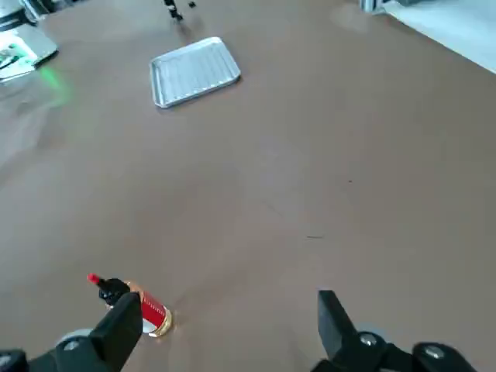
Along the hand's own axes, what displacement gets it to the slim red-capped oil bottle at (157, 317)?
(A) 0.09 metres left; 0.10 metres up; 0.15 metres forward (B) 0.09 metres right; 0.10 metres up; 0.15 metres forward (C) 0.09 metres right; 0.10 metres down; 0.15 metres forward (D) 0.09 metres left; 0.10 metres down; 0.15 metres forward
(D)

